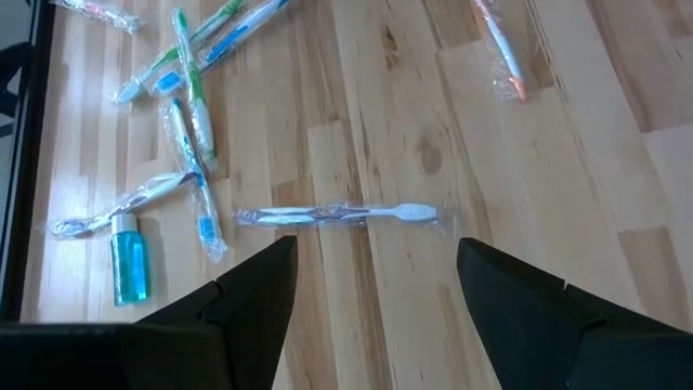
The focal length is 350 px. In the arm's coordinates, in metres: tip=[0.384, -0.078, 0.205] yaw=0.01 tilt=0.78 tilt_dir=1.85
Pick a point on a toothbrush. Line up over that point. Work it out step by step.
Toothbrush: at (133, 90)
Where the gripper would land: (424, 309)
Offset right in the picture ≈ -0.309 m
Offset up in the picture ≈ 0.248 m
Picture right, in the arm's axes = (cos(yaw), sin(yaw)) = (cos(0.01), sin(0.01)) = (1.000, 0.010)
Picture up, in the arm's axes = (-sin(yaw), cos(yaw)) = (-0.010, 1.000)
Move = offset right × picture right + offset up × picture up = -0.309 × (1.000, 0.010) + 0.248 × (-0.010, 1.000) = (-0.311, 0.245) m
New position = tip + move = (0.384, -0.078) + (-0.311, 0.245) = (0.073, 0.167) m
Length of the move = √((-0.311)² + 0.245²) = 0.396 m
Already lined up (within 0.02 m)? 0.396 ≥ 0.02, so no
